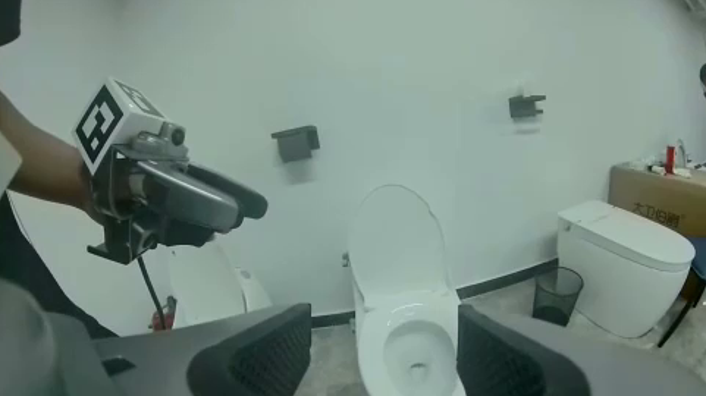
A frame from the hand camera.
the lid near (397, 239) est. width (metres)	0.338
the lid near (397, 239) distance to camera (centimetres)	79.6
